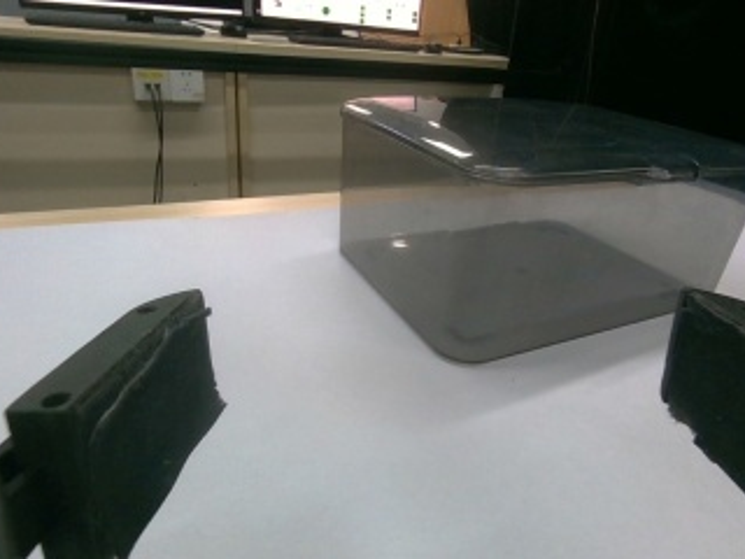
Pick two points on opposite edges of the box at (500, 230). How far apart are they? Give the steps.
Actual span ~ 25.5 cm
Opposite edges: (340, 226), (738, 236)
Span in pixels = sqrt((738 - 340)**2 + (236 - 226)**2) = 398 px
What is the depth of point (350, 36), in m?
1.758
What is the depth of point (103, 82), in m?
1.222
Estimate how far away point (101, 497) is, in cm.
6.1
